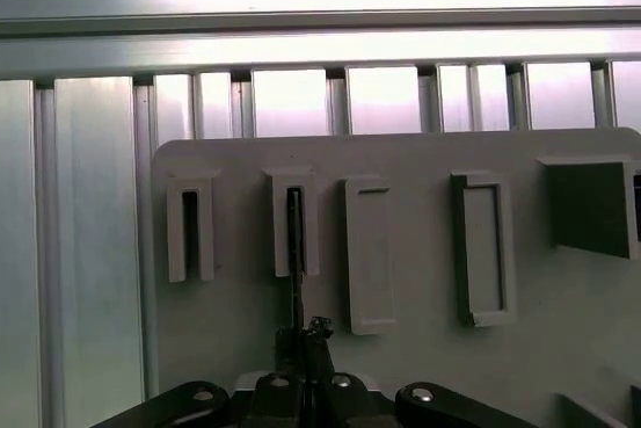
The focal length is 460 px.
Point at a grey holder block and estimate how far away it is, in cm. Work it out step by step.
Pixel: (590, 189)
Edge pixels: (590, 158), (590, 251)
Size in the image = 251 - 158 = 93 px
Real size ≈ 3.4 cm
Distance from the camera = focal length × real size / size in the image = 460 × 3.4 / 93 = 16.8 cm
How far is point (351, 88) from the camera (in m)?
0.191
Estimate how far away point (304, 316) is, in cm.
17.9
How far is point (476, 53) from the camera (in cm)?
19.6
